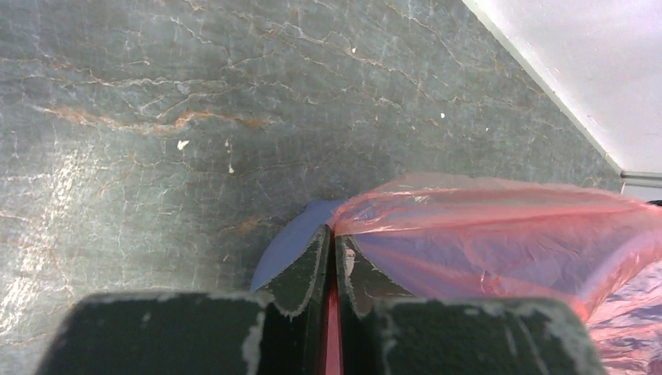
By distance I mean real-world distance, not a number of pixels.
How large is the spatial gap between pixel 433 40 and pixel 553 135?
0.331 metres

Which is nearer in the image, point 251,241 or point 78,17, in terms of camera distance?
point 78,17

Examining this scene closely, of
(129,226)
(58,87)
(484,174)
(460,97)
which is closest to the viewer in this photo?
(58,87)

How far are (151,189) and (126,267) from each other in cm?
6.9

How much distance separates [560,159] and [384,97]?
0.433 meters

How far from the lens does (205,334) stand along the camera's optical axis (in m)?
0.031

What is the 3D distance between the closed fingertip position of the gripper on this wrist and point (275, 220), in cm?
20.7

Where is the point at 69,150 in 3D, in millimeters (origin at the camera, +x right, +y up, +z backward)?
(-202, 29, -253)

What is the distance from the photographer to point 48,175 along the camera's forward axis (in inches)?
9.78

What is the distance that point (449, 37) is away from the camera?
0.439m

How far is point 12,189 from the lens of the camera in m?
0.240

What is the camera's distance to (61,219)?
0.256 meters

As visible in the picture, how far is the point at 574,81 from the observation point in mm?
563

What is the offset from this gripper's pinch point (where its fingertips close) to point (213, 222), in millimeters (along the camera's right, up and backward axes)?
(-113, -13, -165)

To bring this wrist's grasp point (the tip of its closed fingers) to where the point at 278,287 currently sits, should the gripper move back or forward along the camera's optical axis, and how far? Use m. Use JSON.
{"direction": "back", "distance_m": 0.069}

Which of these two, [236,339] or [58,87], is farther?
[58,87]

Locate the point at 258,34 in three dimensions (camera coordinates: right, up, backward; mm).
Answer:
(-73, 144, -315)

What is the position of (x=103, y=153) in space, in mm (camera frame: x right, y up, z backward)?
(-184, 28, -264)

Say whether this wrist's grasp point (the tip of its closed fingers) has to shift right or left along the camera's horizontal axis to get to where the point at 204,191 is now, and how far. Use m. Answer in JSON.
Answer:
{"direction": "left", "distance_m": 0.118}

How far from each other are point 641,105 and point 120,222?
0.768 meters

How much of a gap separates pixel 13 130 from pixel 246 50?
18.4cm

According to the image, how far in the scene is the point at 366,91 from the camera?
38.4cm

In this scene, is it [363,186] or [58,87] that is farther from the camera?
[363,186]

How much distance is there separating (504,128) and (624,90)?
8.53 inches

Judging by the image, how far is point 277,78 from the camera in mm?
329

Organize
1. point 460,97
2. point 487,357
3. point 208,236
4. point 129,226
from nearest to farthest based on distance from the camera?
point 487,357, point 129,226, point 208,236, point 460,97

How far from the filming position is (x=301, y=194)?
0.358m
